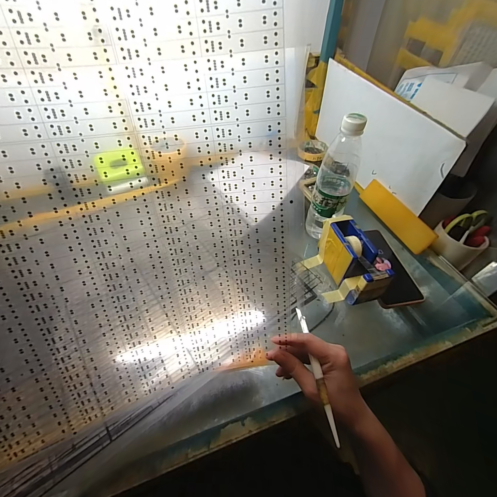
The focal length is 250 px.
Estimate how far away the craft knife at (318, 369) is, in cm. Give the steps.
Edge pixels: (297, 308), (340, 447)
Real span across the view ≈ 17.2 cm
Span in the image = sqrt((340 - 297)^2 + (447 - 308)^2) = 145 px
Depth = focal length * real span / span in the image = 250 * 17.2 / 145 = 29.7 cm
